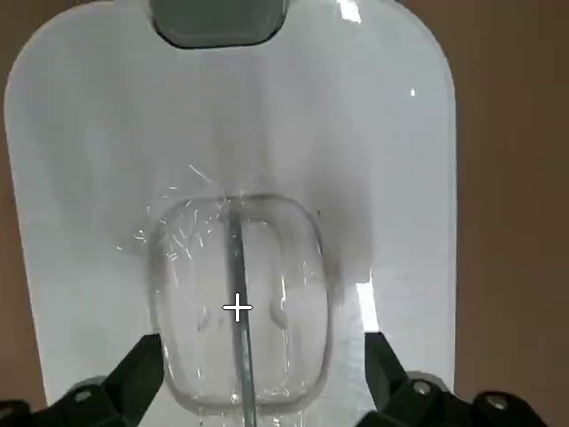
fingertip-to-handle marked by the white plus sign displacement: 1.6cm left, 0.4cm up and 2.3cm forward.
